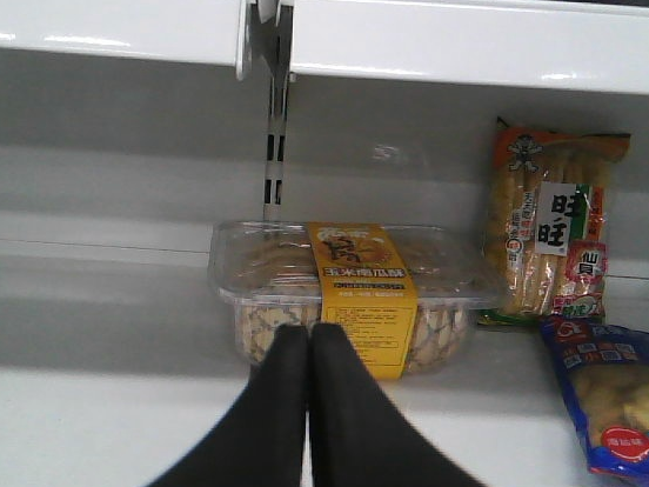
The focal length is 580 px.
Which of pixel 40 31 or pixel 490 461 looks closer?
pixel 40 31

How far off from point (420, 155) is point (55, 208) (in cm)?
40.2

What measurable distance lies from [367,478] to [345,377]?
2.7 centimetres

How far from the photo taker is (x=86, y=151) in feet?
2.000

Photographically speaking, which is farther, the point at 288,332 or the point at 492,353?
the point at 492,353

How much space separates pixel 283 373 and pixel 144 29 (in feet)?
0.596

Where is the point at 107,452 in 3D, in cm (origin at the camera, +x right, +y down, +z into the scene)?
(-14.7, 14.1, 39.8)

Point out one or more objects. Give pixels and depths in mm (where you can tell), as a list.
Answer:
- clear snack box [343,298]
- rice-cracker packet [552,227]: 574 mm
- blue snack bag [622,406]: 433 mm

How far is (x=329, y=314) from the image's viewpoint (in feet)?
1.443

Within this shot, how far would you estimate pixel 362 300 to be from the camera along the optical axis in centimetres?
43.9

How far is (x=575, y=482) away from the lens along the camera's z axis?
40.9 centimetres

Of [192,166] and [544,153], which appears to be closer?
[544,153]

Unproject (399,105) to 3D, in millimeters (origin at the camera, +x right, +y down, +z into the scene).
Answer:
(76, -142, 594)

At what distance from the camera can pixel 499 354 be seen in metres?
0.547

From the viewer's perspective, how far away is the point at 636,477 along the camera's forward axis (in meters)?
0.386

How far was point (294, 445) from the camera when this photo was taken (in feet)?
0.248

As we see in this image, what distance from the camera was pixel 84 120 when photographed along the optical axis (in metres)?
0.596

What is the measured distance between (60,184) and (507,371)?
49.1 cm
